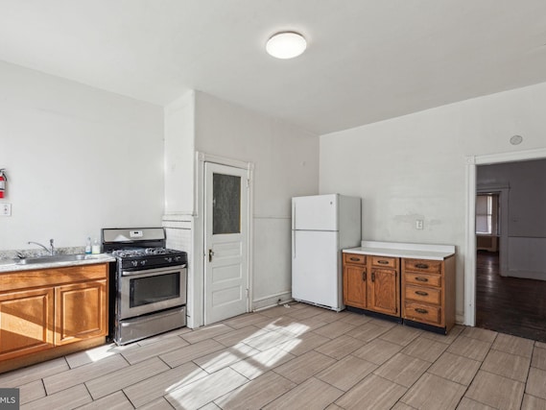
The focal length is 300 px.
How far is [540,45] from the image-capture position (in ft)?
8.86

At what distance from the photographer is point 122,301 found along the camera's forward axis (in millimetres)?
2996

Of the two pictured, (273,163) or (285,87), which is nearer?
(285,87)

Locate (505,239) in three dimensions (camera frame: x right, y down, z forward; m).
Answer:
(5.12, 0.76, 6.91)

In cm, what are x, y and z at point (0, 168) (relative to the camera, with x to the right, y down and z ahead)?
(-259, -35, 276)

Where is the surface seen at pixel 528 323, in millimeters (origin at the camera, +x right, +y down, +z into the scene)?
(3124, 1448, 3844)

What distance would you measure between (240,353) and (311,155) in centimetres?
342

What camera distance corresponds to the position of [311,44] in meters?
2.62

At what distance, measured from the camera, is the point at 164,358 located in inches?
108

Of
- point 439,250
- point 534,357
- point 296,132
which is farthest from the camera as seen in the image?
point 296,132

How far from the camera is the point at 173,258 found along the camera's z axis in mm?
3385

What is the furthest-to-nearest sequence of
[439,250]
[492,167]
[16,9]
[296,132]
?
[492,167], [296,132], [439,250], [16,9]

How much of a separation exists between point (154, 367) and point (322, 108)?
3.54 meters

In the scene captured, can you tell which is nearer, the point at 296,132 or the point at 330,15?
the point at 330,15

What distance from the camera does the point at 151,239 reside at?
3.70 meters

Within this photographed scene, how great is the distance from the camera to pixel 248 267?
409cm

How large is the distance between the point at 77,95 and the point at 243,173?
208cm

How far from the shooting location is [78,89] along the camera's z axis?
127 inches

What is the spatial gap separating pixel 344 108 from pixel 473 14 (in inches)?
76.3

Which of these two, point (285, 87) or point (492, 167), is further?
point (492, 167)

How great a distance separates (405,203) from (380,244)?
27.4 inches

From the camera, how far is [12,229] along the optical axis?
9.19ft

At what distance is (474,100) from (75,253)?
5.00 meters
